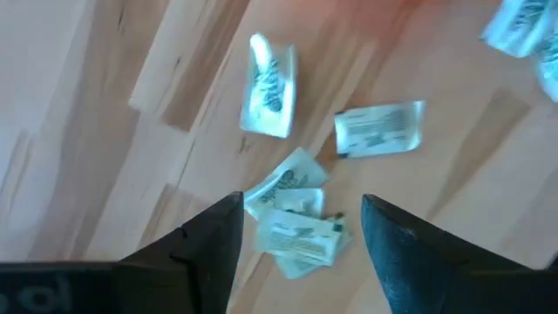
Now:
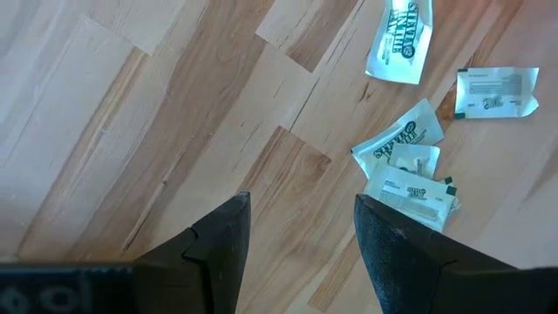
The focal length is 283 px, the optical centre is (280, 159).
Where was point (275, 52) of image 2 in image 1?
[150, 120]
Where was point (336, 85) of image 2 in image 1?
[214, 142]
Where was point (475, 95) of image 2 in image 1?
[355, 136]
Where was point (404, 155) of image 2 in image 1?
[289, 199]
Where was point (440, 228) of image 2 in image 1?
[330, 262]
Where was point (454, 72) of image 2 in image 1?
[332, 116]
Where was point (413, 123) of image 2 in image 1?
[290, 171]
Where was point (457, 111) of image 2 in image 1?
[339, 152]
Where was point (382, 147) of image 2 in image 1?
[265, 194]
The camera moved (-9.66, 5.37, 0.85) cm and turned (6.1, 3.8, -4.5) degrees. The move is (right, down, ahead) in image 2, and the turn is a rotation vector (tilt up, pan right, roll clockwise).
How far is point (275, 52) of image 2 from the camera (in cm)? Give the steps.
In image 1: (150, 120)
Lens distortion: small
With the camera's turn undone = (150, 120) rotated by (-6.1, -3.8, 4.5) degrees = (131, 139)
Disparity in x = 131 − 275 = -144 px
Pixels from centre = 131 − 280 = -149 px
Depth = (focal length × move right − pixels from centre × move ahead) ÷ disparity = (283 × (-9.66) − (-149) × 0.85) ÷ (-144) = (-2733.78 − (-126.65)) ÷ (-144) = -2607.13 ÷ (-144) = 18.1 cm
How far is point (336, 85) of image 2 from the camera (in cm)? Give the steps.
In image 1: (214, 142)
Lens distortion: small
With the camera's turn undone = (214, 142) rotated by (-6.1, -3.8, 4.5) degrees = (194, 166)
Disparity in x = 194 − 336 = -142 px
Pixels from centre = 194 − 280 = -86 px
Depth = (focal length × move right − pixels from centre × move ahead) ÷ disparity = (283 × (-9.66) − (-86) × 0.85) ÷ (-142) = (-2733.78 − (-73.1)) ÷ (-142) = -2660.68 ÷ (-142) = 18.7 cm
